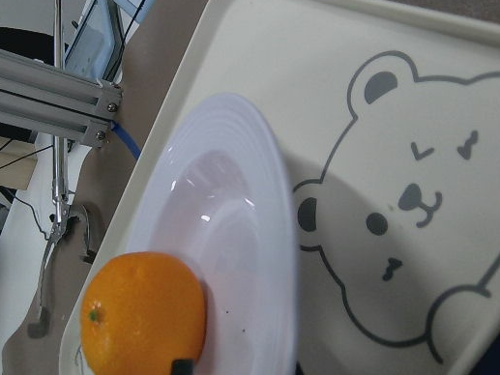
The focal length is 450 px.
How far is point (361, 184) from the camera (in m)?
0.20
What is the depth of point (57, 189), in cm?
51.5
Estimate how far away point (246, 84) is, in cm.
29.2
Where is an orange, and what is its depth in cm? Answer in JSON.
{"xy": [141, 314], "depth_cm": 19.7}
